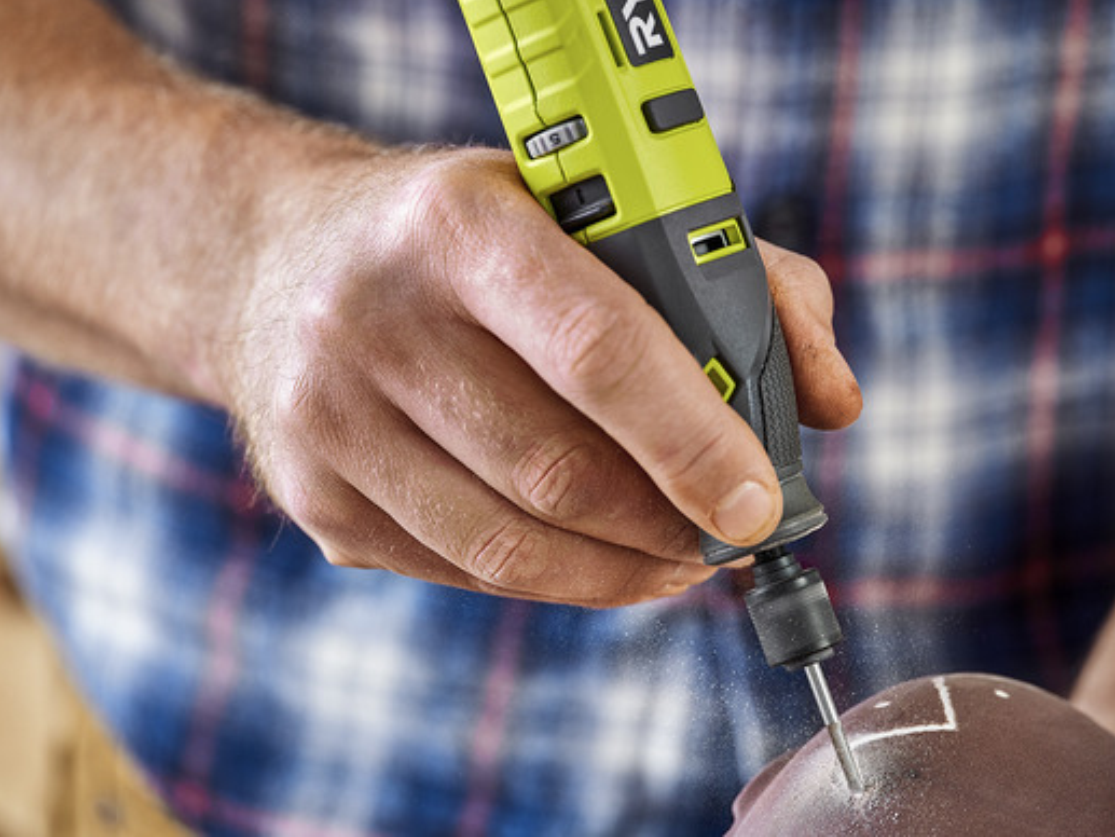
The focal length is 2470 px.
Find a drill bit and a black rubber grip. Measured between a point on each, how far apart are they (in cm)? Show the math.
Drill bit: pixel (835, 728), depth ≈ 60.5 cm
Black rubber grip: pixel (723, 337), depth ≈ 56.4 cm
Gap in the image plane ≈ 10.0 cm
Depth gap = 60.5 - 56.4 = 4.1 cm
Straight-line distance = √(gap in the image plane² + depth gap²) = √(10.0² + 4.1²) = 10.8 cm
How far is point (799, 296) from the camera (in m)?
0.585
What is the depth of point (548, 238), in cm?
56.6
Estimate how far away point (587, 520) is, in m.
0.589
